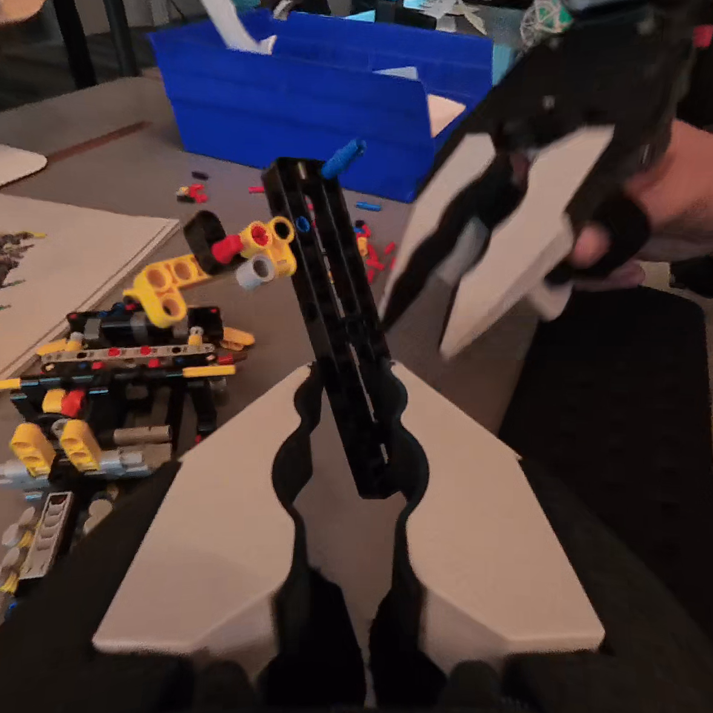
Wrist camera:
The segment joining the yellow-and-black brick car chassis @ 116,394 and the surface at 496,51 has a length of 100.7 centimeters.
The camera is separated from the yellow-and-black brick car chassis @ 116,394 by 22.8 centimeters.
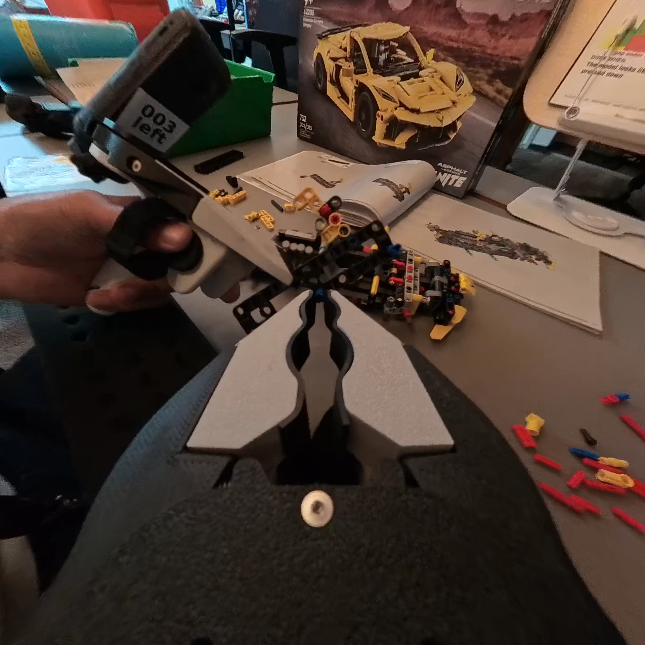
The segment joining the surface at 244,449 and the surface at 321,139 has a length of 64.9 centimeters.
The camera is separated from the half-built car @ 415,279 by 28.6 centimeters.
